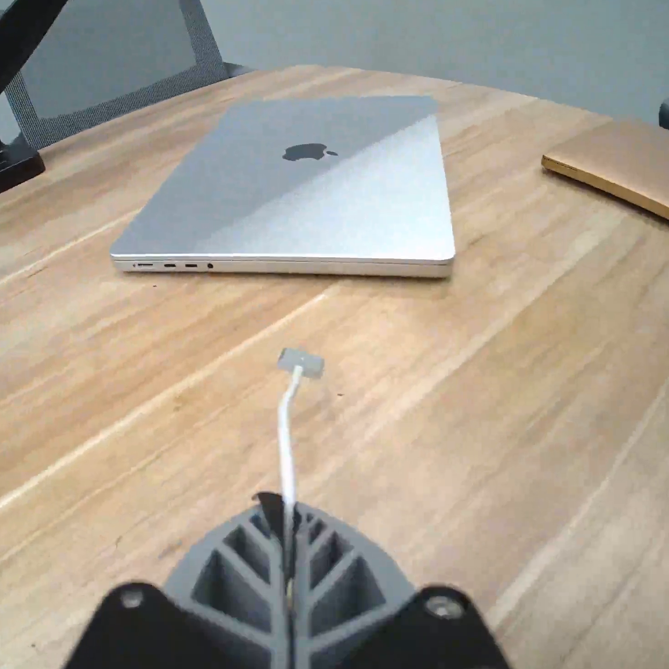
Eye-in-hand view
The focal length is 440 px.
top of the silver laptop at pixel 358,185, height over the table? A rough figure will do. Roughly 0.02 m.
